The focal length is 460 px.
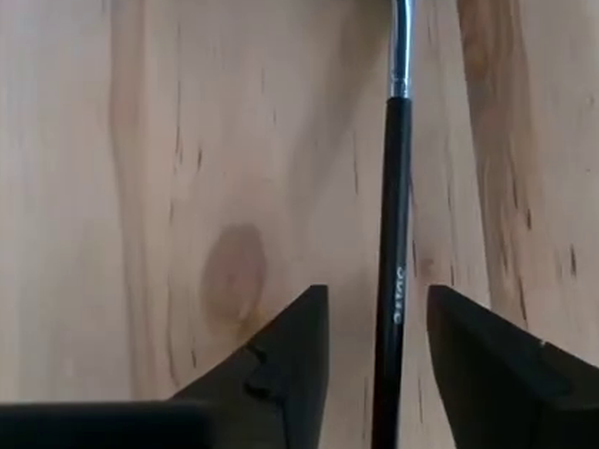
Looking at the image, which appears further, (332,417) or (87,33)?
(87,33)

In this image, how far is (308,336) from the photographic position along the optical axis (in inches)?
3.07

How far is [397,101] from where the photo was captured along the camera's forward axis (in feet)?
0.37

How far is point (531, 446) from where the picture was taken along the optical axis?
5.9cm

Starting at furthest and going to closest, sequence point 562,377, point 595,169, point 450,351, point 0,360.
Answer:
1. point 0,360
2. point 595,169
3. point 450,351
4. point 562,377

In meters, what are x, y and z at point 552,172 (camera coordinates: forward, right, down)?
(0.113, 0.065, -0.013)

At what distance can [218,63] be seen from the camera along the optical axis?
0.13 meters

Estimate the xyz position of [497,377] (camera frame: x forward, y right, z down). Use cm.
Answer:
(6.8, 3.0, 2.3)

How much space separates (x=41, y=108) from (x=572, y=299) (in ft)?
0.50

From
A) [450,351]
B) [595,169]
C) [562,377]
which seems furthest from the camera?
[595,169]

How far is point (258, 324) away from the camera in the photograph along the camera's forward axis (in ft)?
0.40

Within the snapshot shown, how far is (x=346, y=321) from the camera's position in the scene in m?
0.12

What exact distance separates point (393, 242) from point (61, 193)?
0.09m

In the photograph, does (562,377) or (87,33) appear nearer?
(562,377)

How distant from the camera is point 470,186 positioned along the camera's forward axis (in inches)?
4.56

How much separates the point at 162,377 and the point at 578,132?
4.93 inches

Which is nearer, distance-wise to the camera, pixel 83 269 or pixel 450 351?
pixel 450 351

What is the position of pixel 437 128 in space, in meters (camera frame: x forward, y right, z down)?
(0.119, 0.037, -0.025)

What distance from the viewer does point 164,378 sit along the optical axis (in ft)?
0.41

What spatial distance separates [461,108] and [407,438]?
85 millimetres

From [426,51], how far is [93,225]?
0.335 feet

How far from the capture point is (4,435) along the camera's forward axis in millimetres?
37

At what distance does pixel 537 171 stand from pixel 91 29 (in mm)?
130
